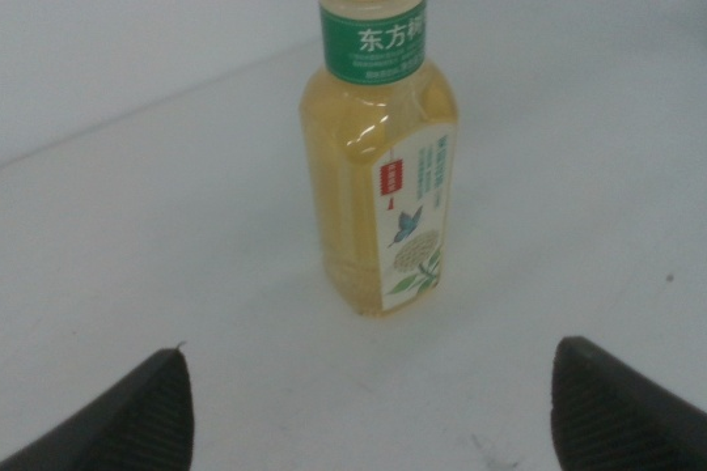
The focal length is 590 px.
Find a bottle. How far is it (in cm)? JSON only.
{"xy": [376, 104], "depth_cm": 23.4}
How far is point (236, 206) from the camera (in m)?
0.397
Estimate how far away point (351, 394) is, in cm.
30.6
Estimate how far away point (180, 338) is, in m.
0.335
